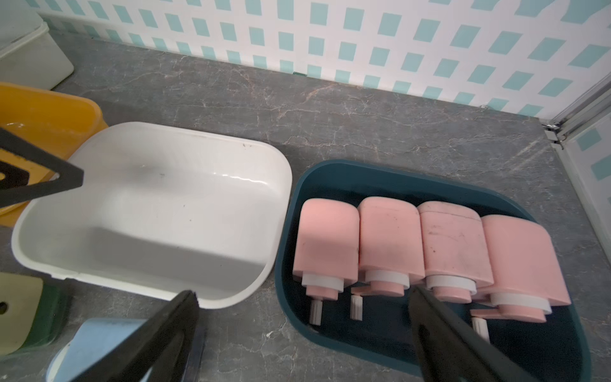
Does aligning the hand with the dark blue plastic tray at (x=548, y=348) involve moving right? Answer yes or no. Yes.
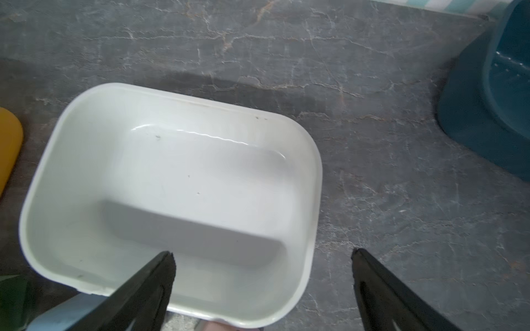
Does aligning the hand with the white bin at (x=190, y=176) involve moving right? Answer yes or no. No.
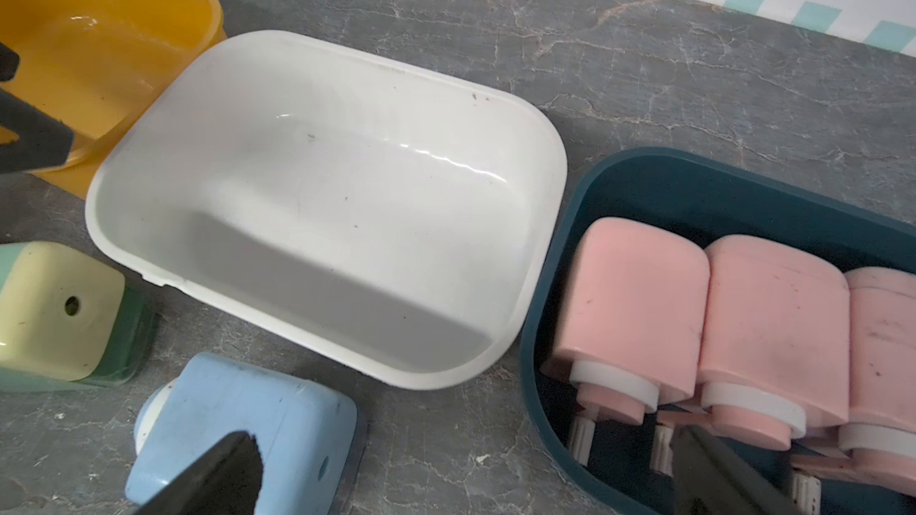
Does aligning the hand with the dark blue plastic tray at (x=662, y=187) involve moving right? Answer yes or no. Yes.
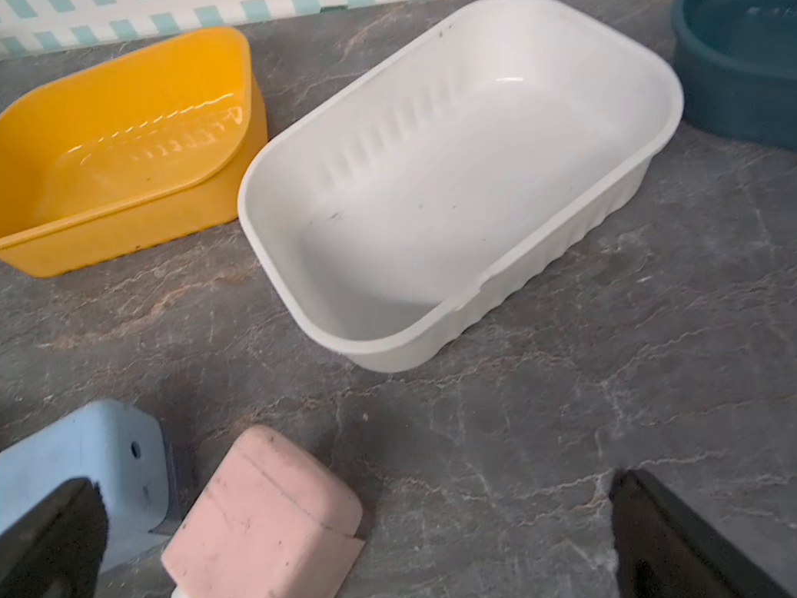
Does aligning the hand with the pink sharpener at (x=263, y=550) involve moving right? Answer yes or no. No.
